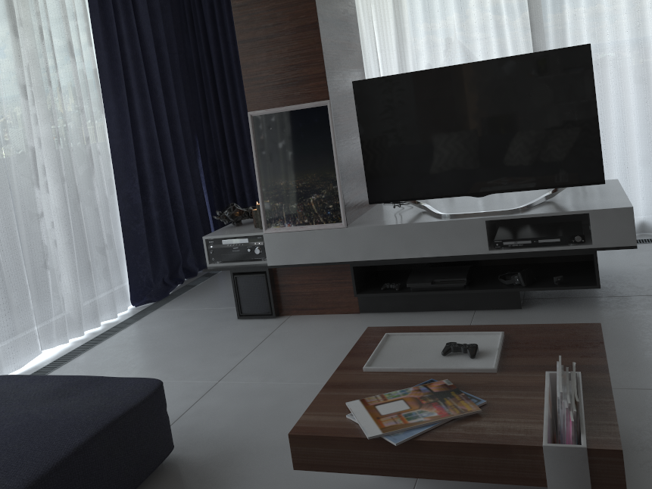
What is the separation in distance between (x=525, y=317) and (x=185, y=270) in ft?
9.13

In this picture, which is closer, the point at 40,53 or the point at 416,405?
the point at 416,405

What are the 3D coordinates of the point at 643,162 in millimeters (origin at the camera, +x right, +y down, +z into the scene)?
(2128, -554, 4534)

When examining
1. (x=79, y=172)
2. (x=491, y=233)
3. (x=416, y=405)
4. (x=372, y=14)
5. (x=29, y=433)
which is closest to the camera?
(x=416, y=405)

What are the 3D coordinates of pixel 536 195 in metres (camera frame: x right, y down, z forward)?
(1.19, -0.28, 3.82)

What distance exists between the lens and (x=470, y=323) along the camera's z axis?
3433 millimetres

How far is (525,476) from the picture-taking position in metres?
1.63

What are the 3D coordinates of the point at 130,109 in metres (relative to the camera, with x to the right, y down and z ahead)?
(-1.39, -0.96, 4.64)

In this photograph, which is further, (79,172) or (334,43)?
(79,172)

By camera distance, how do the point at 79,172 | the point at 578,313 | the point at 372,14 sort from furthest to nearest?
the point at 372,14 → the point at 79,172 → the point at 578,313

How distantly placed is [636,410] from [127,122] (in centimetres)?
353

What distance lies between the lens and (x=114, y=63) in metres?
4.45

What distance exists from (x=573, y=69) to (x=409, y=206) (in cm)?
124

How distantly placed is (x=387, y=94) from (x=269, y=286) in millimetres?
1285

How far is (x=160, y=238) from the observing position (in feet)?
16.3

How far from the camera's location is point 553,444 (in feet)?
5.24

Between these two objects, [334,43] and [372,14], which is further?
[372,14]

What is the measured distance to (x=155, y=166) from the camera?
15.9 feet

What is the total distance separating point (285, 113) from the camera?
3.67 meters

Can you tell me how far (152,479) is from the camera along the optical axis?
238 centimetres

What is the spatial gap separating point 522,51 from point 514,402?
3.40m

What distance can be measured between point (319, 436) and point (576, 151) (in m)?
2.26

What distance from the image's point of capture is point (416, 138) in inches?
143
